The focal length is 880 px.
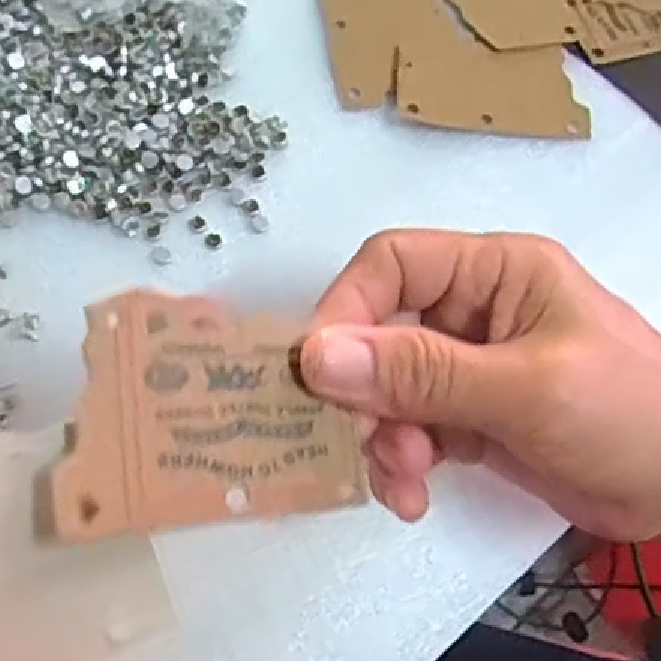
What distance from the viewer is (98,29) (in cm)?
37.3

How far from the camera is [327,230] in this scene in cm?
33.9

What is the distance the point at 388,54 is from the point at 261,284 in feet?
0.385

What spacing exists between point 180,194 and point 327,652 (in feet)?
0.581

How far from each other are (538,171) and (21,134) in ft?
0.661

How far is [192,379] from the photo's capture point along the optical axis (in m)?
0.209

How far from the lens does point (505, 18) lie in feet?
1.255

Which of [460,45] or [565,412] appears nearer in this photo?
[565,412]

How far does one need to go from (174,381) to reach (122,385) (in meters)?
0.013

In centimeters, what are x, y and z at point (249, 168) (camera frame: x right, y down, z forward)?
(-3.1, -6.3, 34.6)

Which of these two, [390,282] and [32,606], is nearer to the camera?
[32,606]

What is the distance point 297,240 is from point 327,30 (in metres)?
0.105

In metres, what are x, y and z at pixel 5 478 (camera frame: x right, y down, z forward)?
(-0.070, 0.032, 0.190)

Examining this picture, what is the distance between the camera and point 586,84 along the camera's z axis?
14.44 inches

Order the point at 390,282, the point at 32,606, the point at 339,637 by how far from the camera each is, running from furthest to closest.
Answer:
the point at 339,637, the point at 390,282, the point at 32,606

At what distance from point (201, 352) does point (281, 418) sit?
1.03 inches

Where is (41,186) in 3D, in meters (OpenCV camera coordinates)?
(-0.110, -0.054, 0.339)

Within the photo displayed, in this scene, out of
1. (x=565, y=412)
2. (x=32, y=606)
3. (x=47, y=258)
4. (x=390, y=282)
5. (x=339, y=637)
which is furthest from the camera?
(x=47, y=258)

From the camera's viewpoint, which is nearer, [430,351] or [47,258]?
[430,351]

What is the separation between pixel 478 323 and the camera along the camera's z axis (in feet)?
0.803

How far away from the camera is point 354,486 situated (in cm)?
22.5

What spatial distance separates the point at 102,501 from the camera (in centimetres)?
19.0

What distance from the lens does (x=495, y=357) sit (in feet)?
0.721
